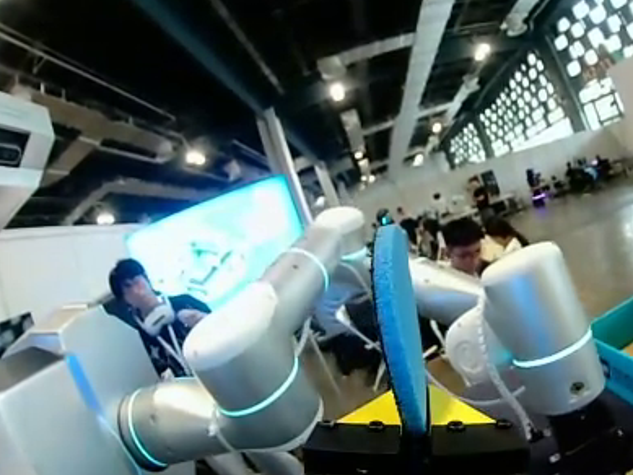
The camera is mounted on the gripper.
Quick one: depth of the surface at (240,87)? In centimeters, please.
Roughly 567.8 cm from the viewpoint.
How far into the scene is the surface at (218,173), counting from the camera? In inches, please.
Approximately 277.8 in.
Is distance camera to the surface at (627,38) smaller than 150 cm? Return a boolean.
false
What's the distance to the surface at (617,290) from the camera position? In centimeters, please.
The camera is 218.7 cm from the surface at (617,290).
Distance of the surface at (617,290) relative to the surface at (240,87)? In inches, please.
I get 247.5 in.
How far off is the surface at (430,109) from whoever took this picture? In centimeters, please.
Looks like 740.7 cm.
